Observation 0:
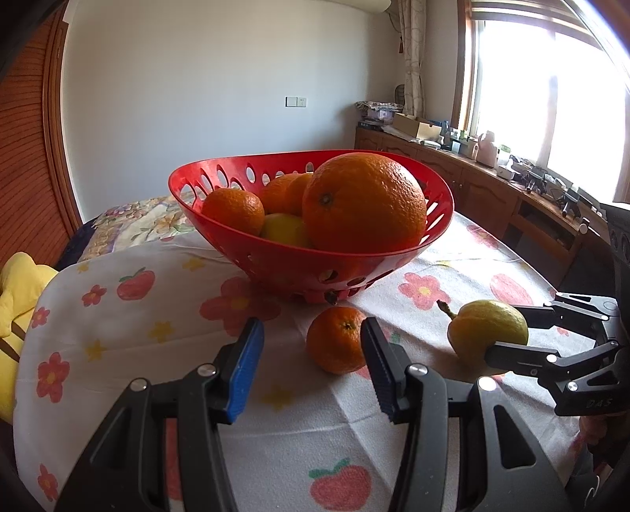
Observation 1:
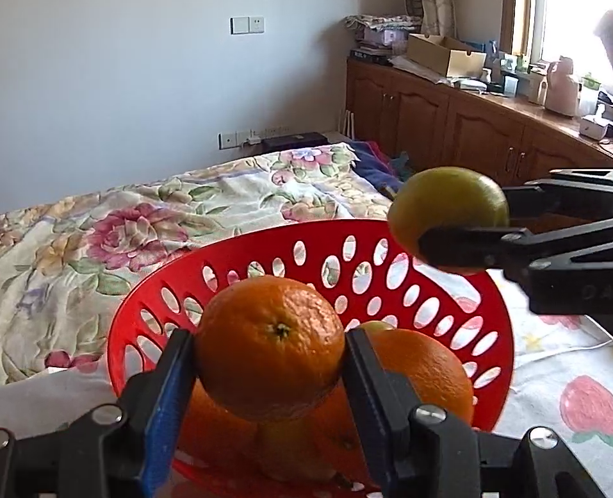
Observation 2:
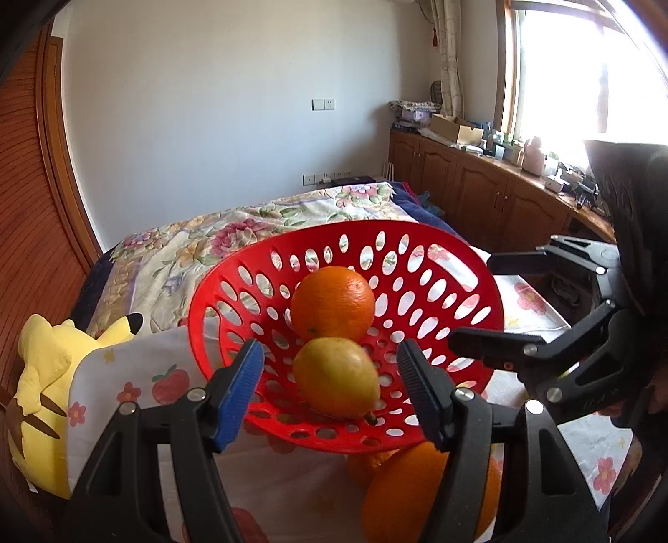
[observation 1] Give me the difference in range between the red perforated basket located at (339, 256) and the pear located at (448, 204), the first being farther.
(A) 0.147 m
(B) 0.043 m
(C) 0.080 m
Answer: A
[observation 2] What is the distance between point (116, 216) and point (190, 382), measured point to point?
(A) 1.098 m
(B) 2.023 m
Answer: B
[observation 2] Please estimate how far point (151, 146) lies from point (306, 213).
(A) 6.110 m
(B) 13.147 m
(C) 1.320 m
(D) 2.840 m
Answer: C
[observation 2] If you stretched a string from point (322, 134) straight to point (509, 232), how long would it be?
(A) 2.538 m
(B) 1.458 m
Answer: B
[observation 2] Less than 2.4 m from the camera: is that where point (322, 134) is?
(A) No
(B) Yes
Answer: B
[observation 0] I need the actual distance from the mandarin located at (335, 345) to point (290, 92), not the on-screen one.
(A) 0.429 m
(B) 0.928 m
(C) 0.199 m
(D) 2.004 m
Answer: D
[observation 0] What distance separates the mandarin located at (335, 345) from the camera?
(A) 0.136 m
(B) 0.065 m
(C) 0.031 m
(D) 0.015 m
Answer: A
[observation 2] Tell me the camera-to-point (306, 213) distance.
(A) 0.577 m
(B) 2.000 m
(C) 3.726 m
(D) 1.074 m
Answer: D
